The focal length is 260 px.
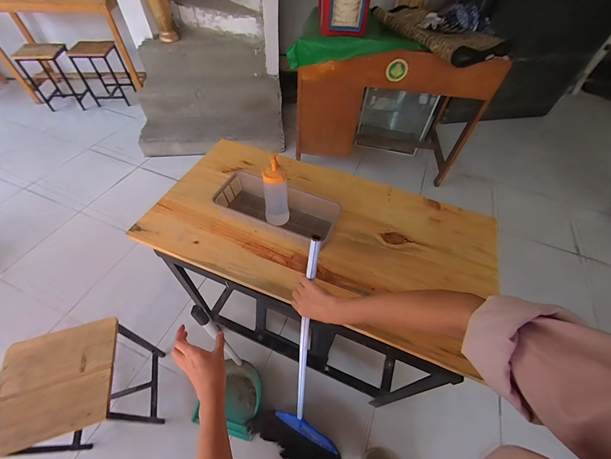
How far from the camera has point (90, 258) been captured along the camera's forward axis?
1.673 metres

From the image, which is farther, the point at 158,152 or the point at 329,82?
the point at 158,152

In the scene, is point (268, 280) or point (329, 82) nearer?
point (268, 280)

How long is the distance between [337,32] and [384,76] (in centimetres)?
33.6

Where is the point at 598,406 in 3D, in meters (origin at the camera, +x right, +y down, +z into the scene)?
(0.206, 0.124, 0.185)

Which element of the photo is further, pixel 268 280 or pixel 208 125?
pixel 208 125

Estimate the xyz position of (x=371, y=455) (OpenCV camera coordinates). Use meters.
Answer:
(0.249, 0.849, 0.992)

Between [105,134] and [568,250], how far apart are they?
356.7 cm

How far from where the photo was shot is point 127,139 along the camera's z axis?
2098 millimetres

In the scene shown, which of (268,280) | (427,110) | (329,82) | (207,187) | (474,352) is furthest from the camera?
(427,110)

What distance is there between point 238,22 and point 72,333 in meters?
2.192

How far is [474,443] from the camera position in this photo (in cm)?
98.0

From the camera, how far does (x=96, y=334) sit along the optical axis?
0.818m

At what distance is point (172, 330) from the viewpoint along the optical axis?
1.172 meters

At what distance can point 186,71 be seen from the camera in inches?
83.17

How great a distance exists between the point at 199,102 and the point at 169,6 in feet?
2.510

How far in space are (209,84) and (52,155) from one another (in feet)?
4.288

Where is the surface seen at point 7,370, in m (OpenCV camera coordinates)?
(-0.848, 0.401, 0.750)

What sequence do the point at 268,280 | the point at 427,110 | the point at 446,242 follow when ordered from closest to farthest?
the point at 268,280 → the point at 446,242 → the point at 427,110

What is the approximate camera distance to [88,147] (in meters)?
2.058

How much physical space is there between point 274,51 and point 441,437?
2.512m

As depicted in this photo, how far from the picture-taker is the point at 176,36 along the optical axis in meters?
2.057

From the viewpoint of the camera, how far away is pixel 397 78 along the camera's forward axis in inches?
56.91
